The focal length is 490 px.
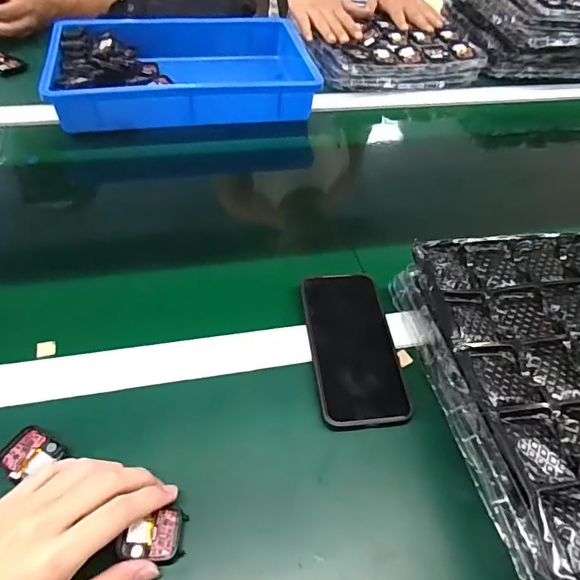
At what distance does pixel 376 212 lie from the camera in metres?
1.443

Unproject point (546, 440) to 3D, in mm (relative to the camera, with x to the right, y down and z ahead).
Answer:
(181, 106, 345)

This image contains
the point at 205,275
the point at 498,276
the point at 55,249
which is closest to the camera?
the point at 498,276

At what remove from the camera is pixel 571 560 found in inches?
11.43

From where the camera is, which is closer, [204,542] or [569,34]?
[204,542]

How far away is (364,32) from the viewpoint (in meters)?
0.818

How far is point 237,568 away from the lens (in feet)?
1.121

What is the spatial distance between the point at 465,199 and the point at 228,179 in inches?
28.13

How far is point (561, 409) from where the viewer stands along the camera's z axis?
36.5 cm

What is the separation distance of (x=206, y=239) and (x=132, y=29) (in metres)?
0.642

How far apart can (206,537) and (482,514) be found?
0.208 metres

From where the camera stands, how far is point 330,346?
0.455 metres

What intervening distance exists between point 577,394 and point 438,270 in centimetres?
14.4

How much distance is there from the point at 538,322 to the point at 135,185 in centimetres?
103.1

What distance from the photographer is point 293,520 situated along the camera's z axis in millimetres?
360

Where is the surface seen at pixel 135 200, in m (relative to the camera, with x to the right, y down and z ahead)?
(-0.388, -0.224, 1.232)

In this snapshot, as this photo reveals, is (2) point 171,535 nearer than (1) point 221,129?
Yes

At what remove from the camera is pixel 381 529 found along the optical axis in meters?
0.362

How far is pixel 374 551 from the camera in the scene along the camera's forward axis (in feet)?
1.157

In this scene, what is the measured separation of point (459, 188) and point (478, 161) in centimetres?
9.1

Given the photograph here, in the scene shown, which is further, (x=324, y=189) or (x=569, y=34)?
(x=324, y=189)

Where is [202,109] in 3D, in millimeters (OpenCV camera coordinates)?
(-120, -248, 671)

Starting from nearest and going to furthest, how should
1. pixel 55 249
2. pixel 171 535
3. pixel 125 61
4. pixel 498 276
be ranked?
1. pixel 171 535
2. pixel 498 276
3. pixel 125 61
4. pixel 55 249
